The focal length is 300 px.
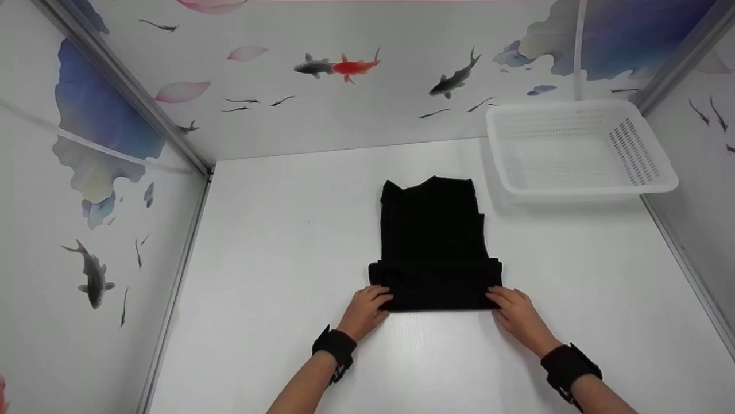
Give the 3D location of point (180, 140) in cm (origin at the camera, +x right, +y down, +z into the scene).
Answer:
(-49.5, -18.0, 83.3)

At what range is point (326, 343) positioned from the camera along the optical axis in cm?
53.2

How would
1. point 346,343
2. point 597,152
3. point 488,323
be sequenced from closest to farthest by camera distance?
point 346,343 < point 488,323 < point 597,152

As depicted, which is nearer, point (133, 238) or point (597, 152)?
point (133, 238)

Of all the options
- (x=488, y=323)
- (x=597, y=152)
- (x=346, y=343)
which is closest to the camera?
(x=346, y=343)

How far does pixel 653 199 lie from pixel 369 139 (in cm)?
74.9

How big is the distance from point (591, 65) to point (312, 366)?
2.805 ft

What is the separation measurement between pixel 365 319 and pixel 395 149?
0.49 meters

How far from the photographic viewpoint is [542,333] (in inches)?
20.78

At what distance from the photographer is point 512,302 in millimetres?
570

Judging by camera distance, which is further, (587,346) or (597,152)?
(597,152)

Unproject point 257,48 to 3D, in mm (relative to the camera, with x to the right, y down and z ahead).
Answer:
(-220, -330, 637)

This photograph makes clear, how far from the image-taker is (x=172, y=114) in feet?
2.55

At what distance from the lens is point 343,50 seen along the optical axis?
2.131 ft

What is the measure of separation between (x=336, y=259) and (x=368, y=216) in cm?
13.5

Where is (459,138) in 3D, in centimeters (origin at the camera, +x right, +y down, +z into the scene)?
(26.1, -18.3, 82.0)

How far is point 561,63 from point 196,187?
3.328 feet

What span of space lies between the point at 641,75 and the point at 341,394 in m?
0.97

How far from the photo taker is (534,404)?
545mm

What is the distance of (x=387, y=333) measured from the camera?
62.7 centimetres

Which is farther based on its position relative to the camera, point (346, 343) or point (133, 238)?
point (133, 238)

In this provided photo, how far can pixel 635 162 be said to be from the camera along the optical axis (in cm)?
70.6

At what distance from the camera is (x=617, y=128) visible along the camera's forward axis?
756mm
